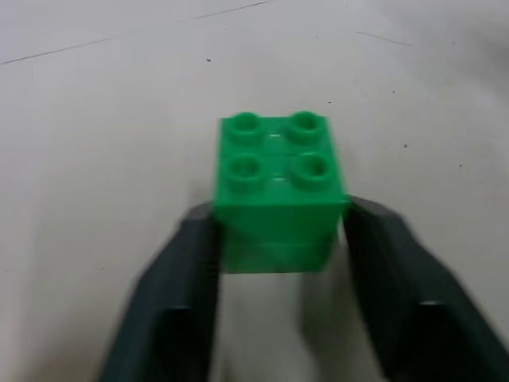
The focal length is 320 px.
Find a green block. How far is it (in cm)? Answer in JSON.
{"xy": [278, 187], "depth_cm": 8.1}
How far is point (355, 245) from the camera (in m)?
0.088
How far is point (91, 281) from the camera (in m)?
0.099
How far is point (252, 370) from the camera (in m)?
0.081
